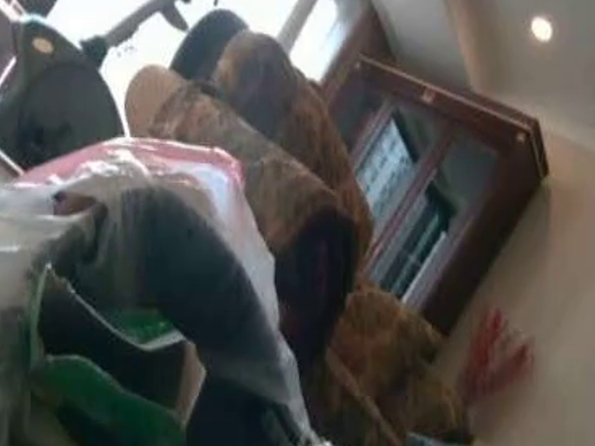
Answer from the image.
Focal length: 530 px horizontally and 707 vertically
What's the depth of the point at x=76, y=13 in this frame? (in metres) 3.26 m.
What's the camera depth reading for the point at x=209, y=115? (in metres) Estimated at 1.38 m.
Checking: how far is the point at x=12, y=55 from my camera right now? (in metres) I'd say 2.44 m.
Camera distance of the point at x=506, y=138? (in metres) Estimated at 3.28 m.
Tell me how far it is between the point at x=209, y=115 and the point at x=12, y=55. (in metres) Roughly 1.59 m.
Checking: how far is the point at x=13, y=115 from my camera right now? (in metres) Somewhere near 2.30 m.
Range to the point at x=514, y=186? (in metres) About 3.29 m.
What's the distance from my viewpoint to the point at x=244, y=71? (in metres) Around 1.63 m.
